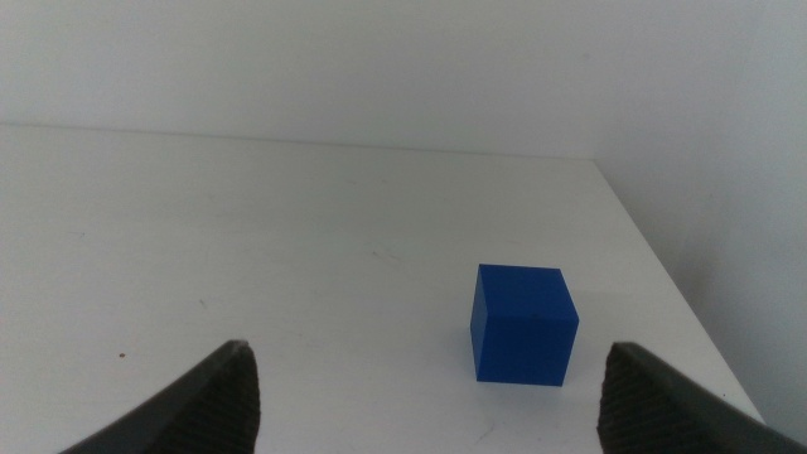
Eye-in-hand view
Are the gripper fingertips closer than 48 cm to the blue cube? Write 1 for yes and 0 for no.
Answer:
1
